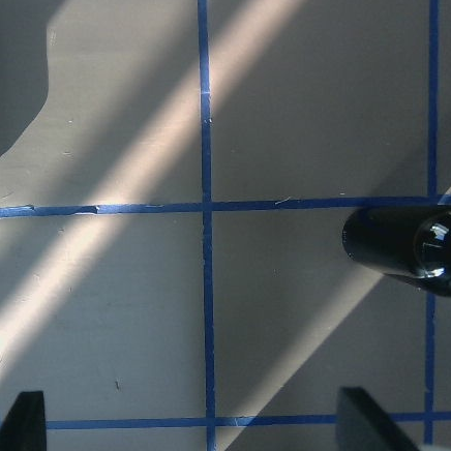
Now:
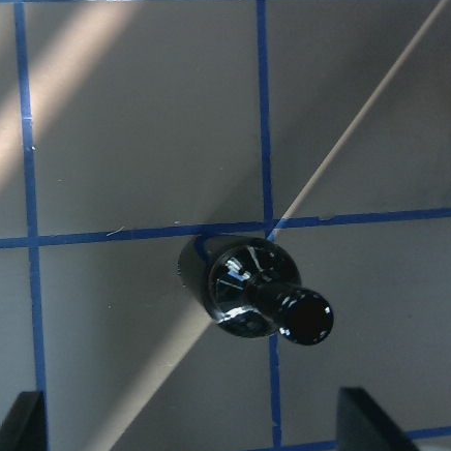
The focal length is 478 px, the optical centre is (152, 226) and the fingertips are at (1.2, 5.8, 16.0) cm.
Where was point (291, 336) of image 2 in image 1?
out of view
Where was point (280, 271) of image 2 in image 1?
out of view
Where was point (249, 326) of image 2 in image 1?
out of view
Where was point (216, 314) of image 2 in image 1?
[419, 272]
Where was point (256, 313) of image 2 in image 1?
out of view
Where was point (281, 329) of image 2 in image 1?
out of view
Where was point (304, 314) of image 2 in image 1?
out of view
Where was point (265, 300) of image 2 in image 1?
out of view
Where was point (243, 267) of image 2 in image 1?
out of view
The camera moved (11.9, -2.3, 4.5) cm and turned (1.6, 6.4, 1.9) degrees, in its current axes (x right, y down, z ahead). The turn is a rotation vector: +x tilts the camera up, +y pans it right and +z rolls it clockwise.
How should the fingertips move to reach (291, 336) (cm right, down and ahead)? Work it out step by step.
Match in image 1: out of view, so can't triangulate
Estimated depth ≈ 25.3 cm
Right of the camera = (x - centre x) × depth / focal length = (291 - 152) × 25.3 / 478 = 7.4 cm
Down from the camera = (y - centre y) × depth / focal length = (336 - 226) × 25.3 / 478 = 5.8 cm
From the fingertips = (right, down, depth) - fingertips = (7.4, 5.8, 25.3) - (1.2, 5.8, 16.0) = (6.2, 0.0, 9.3) cm
Between the fingers? no
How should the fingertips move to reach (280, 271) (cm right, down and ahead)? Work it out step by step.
Match in image 1: out of view, so can't triangulate
Estimated depth ≈ 33.2 cm
Right of the camera = (x - centre x) × depth / focal length = (280 - 152) × 33.2 / 478 = 8.9 cm
Down from the camera = (y - centre y) × depth / focal length = (271 - 226) × 33.2 / 478 = 3.1 cm
From the fingertips = (right, down, depth) - fingertips = (8.9, 3.1, 33.2) - (1.2, 5.8, 16.0) = (7.7, -2.7, 17.2) cm
Between the fingers? no
